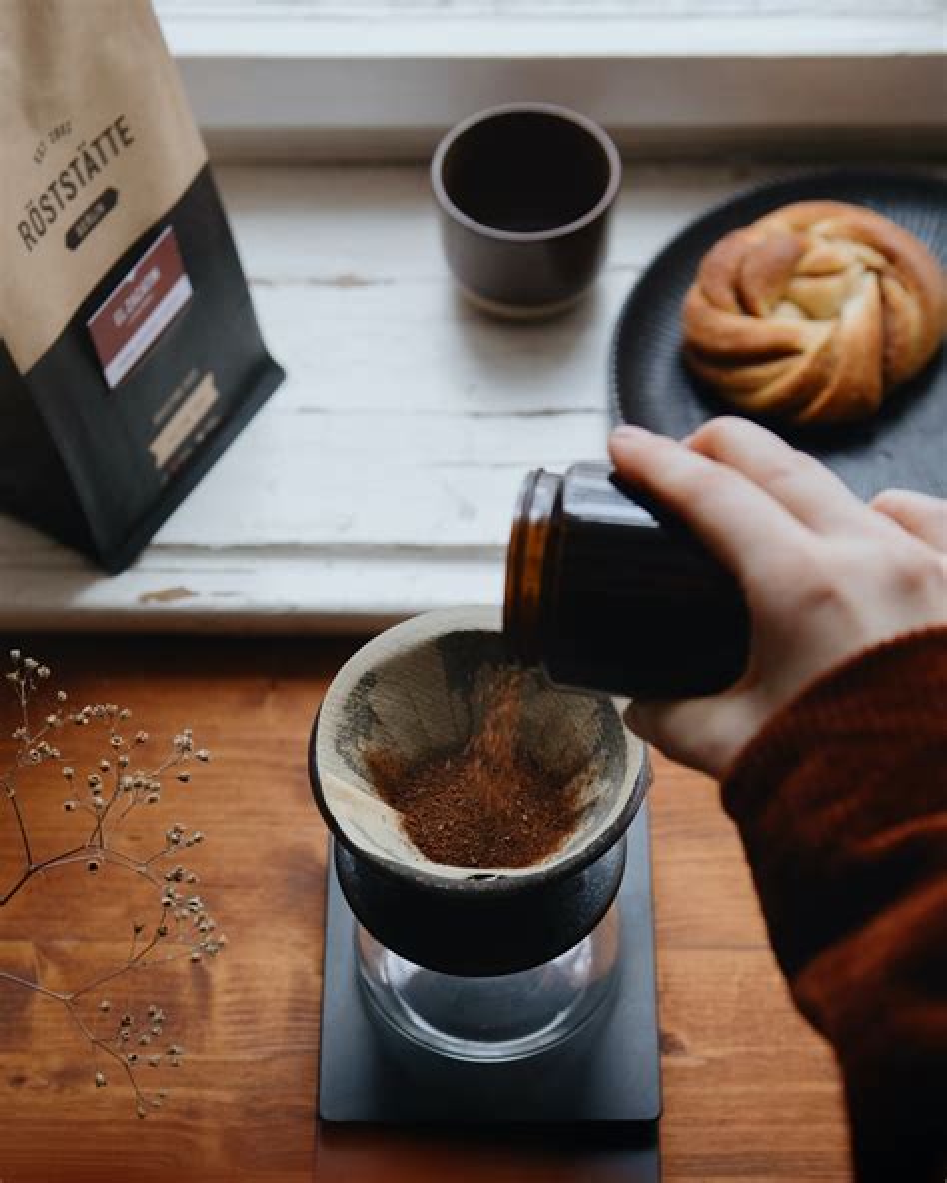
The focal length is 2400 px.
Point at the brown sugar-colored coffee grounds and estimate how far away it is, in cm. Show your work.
Location: (482, 794)
Opposite edges: (376, 788), (578, 796)
Span in pixels = √((578 - 376)² + (796 - 788)²) = 202 px
Actual span ≈ 7.4 cm
Depth = focal length · actual span / span in pixels = 2400 · 7.4 / 202 = 87.9 cm
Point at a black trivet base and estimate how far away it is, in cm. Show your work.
Location: (520, 1088)
Opposite edges: (320, 1060), (656, 1052)
Span in pixels = √((656 - 320)² + (1060 - 1052)²) = 336 px
Actual span ≈ 12.8 cm
Depth = focal length · actual span / span in pixels = 2400 · 12.8 / 336 = 91.4 cm
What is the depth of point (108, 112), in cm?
88.0
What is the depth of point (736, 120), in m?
1.08
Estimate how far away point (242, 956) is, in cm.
94.4
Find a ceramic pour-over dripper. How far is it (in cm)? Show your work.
Location: (434, 722)
Opposite edges: (386, 634), (546, 958)
Span in pixels = √((546 - 386)² + (958 - 634)²) = 361 px
Actual span ≈ 12.8 cm
Depth = focal length · actual span / span in pixels = 2400 · 12.8 / 361 = 85.1 cm
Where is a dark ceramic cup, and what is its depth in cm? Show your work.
Location: (526, 206)
Opposite edges: (518, 316), (532, 102)
Span in pixels = √((532 - 518)² + (316 - 102)²) = 214 px
Actual span ≈ 9.3 cm
Depth = focal length · actual span / span in pixels = 2400 · 9.3 / 214 = 104.3 cm
